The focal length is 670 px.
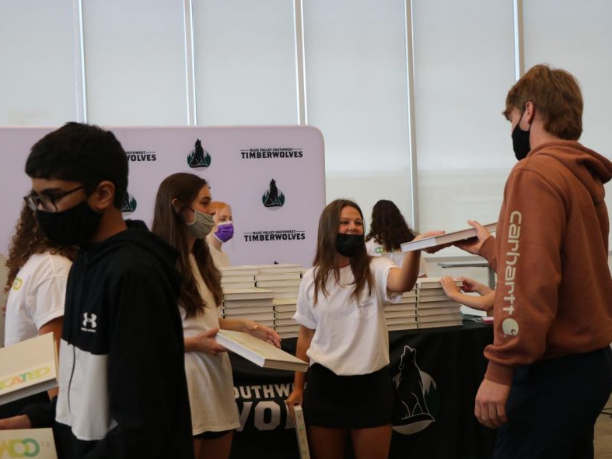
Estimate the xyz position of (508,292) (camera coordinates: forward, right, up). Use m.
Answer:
(1.58, 0.48, -0.15)

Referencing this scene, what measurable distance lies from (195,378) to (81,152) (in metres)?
1.27

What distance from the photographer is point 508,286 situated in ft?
5.21

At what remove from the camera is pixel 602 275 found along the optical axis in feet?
5.50

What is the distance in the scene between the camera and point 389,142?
7987 mm

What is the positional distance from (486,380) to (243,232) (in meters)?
3.95

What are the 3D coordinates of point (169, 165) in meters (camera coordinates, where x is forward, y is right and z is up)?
(5.35, -1.08, 0.51)

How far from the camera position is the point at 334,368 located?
2763mm

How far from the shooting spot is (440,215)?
8.02 m

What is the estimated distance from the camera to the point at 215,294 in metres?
2.55

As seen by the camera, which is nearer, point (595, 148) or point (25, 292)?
point (25, 292)

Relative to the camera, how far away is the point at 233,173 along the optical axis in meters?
5.44

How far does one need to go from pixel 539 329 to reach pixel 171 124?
658 centimetres

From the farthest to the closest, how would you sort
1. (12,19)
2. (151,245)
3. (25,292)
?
(12,19), (25,292), (151,245)

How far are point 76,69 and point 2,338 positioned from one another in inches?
219

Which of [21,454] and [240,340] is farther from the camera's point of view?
[240,340]

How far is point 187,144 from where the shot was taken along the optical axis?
5367 millimetres

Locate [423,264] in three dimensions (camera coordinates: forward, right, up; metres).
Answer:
(4.91, 0.86, -0.26)

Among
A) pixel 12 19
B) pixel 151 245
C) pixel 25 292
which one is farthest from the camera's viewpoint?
pixel 12 19

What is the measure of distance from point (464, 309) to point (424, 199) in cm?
163

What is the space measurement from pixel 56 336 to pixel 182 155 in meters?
3.42

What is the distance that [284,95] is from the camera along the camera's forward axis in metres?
7.84
